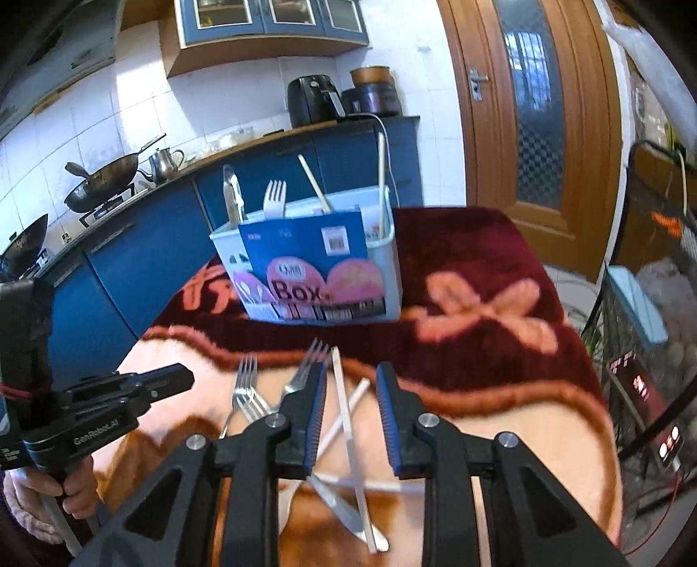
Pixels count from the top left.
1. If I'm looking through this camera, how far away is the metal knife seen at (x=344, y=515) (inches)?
5.0 inches.
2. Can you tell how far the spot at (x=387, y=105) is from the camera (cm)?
113.8 centimeters.
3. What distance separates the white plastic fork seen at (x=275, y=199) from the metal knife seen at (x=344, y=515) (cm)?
30.5 centimeters.
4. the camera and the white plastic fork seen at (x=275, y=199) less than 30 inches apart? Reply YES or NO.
YES.
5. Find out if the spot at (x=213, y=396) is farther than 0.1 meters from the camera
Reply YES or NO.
YES.
